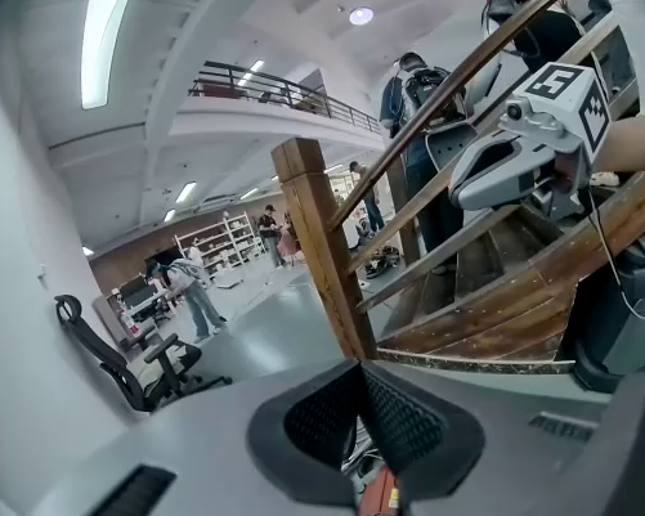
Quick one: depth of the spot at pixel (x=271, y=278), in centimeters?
457.5
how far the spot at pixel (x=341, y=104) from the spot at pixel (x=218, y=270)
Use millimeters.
5957
